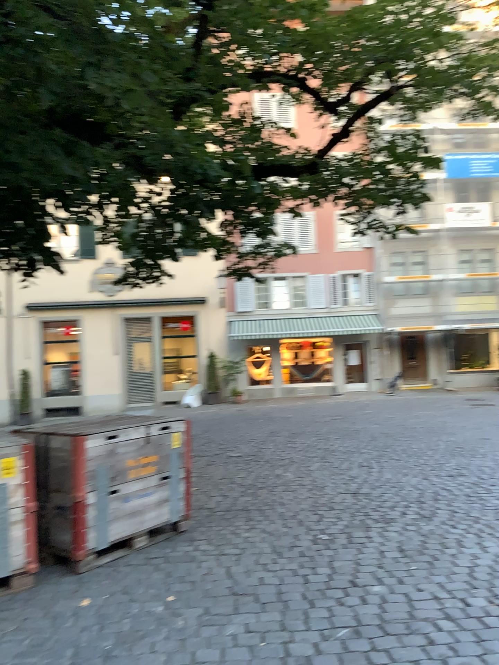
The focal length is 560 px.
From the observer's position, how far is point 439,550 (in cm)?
396

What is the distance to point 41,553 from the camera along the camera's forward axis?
4.03 metres

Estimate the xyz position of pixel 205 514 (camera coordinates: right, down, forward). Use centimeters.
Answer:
(-38, 168, 494)

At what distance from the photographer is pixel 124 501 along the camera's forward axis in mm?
4168

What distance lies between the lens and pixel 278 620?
3014mm

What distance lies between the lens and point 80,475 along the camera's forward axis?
3.93 metres

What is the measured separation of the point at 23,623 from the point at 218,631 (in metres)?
1.10

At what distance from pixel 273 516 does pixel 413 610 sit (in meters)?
1.86

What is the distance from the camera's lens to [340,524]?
4.57m

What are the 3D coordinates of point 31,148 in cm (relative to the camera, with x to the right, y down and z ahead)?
(-156, -128, 400)

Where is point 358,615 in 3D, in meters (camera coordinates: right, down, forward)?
(0.61, 1.60, 3.05)

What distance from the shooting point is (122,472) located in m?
4.15

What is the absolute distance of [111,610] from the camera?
3.19 meters

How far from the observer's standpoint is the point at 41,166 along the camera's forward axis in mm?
4285
